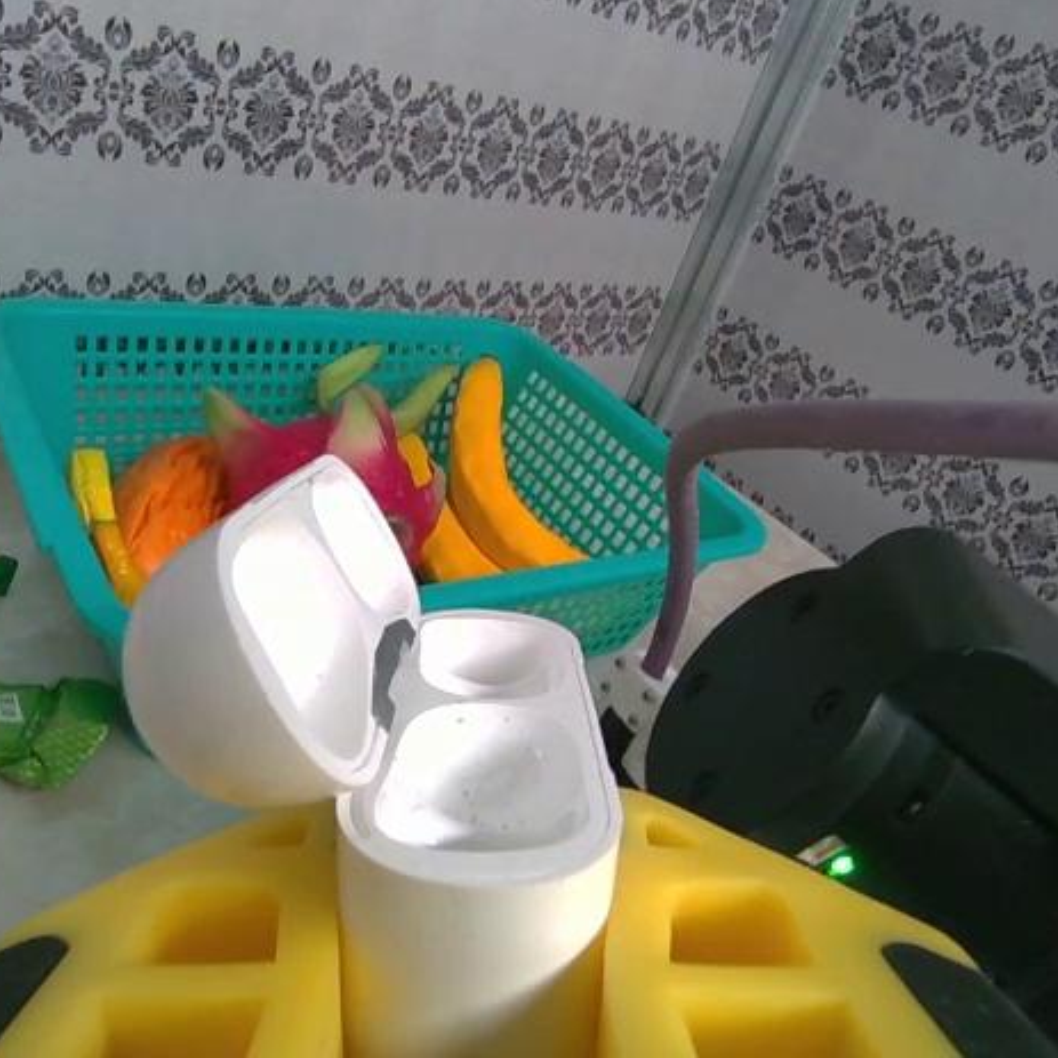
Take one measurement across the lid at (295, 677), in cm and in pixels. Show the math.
Actual size ≈ 2.1 cm
Opposite edges: (203, 533), (363, 783)
Size in pixels = √((363 − 203)² + (783 − 533)²) = 297 px
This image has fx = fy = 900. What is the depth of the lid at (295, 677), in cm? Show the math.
Distance = focal length × actual size ÷ size in pixels = 900 × 2.1 ÷ 297 = 6.4 cm
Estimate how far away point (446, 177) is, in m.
0.621
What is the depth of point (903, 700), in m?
0.133
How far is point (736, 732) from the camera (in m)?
0.156
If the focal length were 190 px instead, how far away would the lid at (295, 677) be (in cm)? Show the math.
Distance = focal length × actual size ÷ size in pixels = 190 × 2.1 ÷ 297 = 1.3 cm
